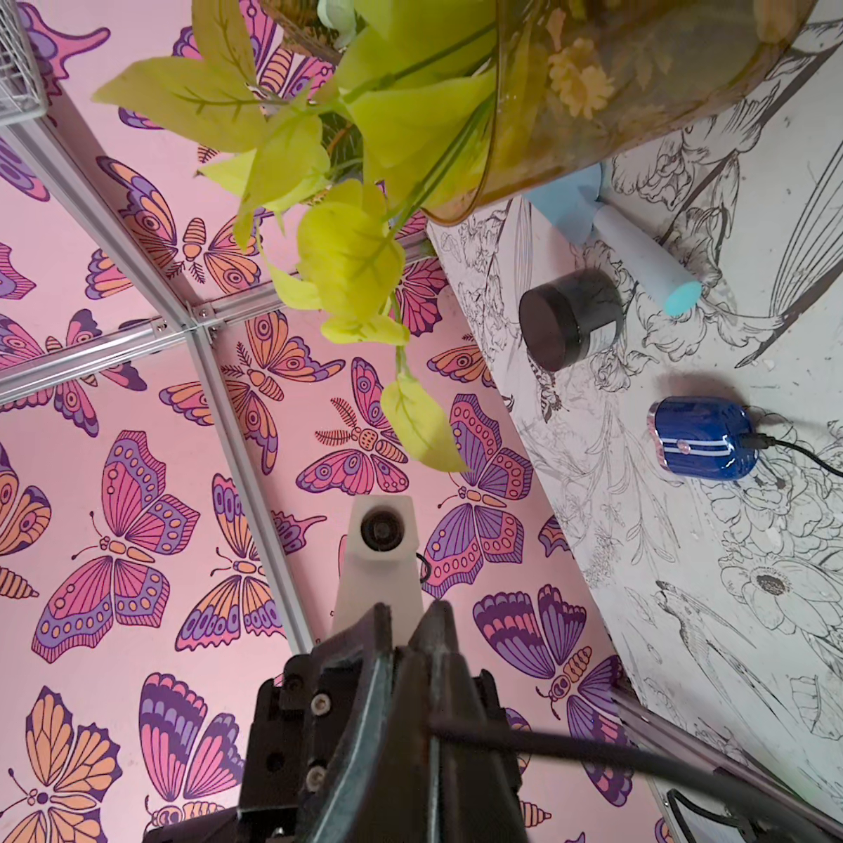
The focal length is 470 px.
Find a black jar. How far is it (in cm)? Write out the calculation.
Pixel: (572, 308)
Edge pixels: (522, 338), (620, 299)
Apparent size = sqrt((620 - 522)^2 + (338 - 299)^2) = 105 px
True size ≈ 8.5 cm
Distance from the camera = focal length * true size / apparent size = 470 * 8.5 / 105 = 38.0 cm
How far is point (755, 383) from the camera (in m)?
0.30
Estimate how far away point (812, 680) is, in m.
0.34
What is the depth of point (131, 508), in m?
0.69
